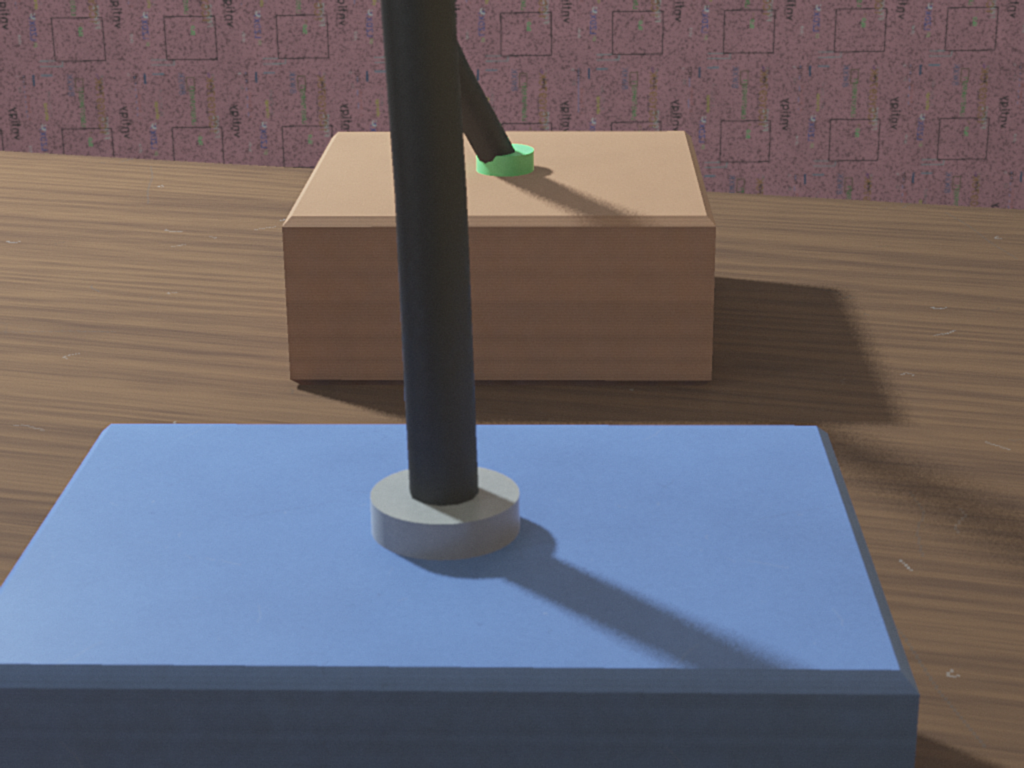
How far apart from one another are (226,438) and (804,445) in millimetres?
85

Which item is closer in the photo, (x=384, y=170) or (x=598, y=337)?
(x=598, y=337)

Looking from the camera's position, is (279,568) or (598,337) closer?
(279,568)

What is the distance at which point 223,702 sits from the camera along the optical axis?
20.6cm

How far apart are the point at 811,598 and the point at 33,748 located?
93 mm

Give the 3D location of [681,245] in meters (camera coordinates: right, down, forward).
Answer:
(0.038, -0.031, 0.410)

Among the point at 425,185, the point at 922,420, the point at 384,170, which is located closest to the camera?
the point at 425,185

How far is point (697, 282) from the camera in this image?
1.356 feet

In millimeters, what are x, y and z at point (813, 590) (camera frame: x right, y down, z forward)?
(37, 25, 222)

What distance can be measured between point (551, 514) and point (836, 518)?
1.48 inches

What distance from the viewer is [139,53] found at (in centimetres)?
320.5

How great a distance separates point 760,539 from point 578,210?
7.45 inches

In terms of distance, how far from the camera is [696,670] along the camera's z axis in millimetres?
204

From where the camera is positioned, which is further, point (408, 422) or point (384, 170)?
point (384, 170)

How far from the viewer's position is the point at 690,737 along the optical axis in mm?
205

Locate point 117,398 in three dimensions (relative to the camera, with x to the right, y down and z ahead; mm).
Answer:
(-90, 3, 419)

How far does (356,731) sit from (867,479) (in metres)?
0.189

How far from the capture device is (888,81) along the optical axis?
3.240m

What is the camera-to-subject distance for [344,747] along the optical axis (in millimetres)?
207

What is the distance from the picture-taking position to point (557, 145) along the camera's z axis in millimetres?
478

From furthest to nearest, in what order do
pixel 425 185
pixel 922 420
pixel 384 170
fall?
1. pixel 384 170
2. pixel 922 420
3. pixel 425 185

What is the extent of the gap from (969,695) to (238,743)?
132 millimetres

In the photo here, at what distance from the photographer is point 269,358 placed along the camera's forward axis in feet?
1.459
